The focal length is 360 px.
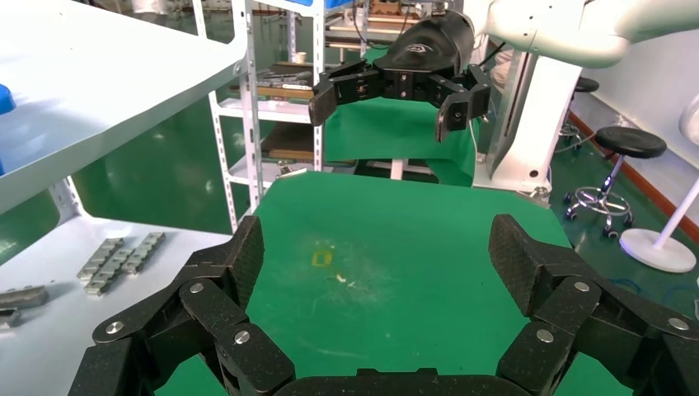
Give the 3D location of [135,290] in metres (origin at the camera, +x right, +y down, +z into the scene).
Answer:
(-0.405, 0.167, 0.670)

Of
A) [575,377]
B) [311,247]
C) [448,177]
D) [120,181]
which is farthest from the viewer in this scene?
[120,181]

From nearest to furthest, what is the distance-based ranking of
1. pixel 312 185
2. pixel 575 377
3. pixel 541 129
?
pixel 575 377 → pixel 312 185 → pixel 541 129

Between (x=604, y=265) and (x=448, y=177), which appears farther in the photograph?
(x=604, y=265)

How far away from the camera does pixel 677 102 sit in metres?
2.48

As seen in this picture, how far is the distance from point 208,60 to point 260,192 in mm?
290

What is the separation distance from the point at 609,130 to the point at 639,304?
2.50 m

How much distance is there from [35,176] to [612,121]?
3979 mm

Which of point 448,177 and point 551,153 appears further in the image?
point 551,153

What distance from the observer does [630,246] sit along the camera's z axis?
2079mm

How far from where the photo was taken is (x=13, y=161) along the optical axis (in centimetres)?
28.1

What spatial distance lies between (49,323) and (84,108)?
17.69 inches

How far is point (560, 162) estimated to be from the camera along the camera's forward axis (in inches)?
117.94

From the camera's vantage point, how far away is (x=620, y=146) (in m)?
1.94

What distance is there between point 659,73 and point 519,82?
5.874 feet

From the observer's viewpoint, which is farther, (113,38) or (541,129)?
(541,129)

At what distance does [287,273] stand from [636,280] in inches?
84.24

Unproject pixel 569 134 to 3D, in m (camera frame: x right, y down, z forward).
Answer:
(2.083, -0.640, 3.379)

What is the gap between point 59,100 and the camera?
1.239 ft

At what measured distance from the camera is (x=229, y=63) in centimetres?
54.7

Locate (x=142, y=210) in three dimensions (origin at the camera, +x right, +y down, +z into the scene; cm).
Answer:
(-128.4, 5.2, 219.8)

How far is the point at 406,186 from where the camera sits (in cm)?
79.0

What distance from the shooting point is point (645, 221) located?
2.38 m
